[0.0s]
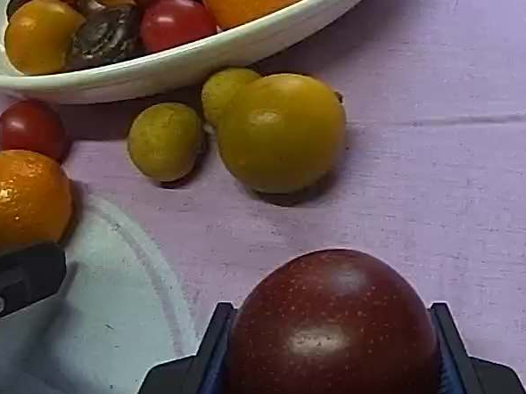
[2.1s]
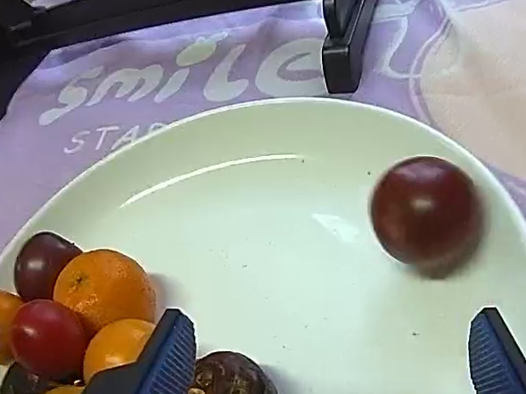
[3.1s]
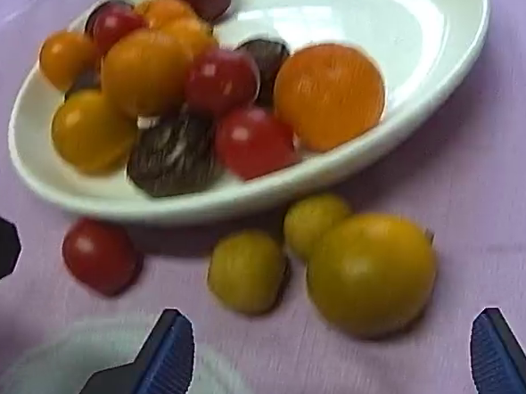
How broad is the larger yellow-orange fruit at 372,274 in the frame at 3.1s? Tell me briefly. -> 0.039 metres wide.
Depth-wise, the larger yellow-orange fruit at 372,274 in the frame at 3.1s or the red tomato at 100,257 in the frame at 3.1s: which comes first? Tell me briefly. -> The larger yellow-orange fruit is closer to the camera.
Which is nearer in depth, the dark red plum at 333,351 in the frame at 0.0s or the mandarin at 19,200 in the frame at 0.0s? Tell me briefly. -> The dark red plum is nearer the lens.
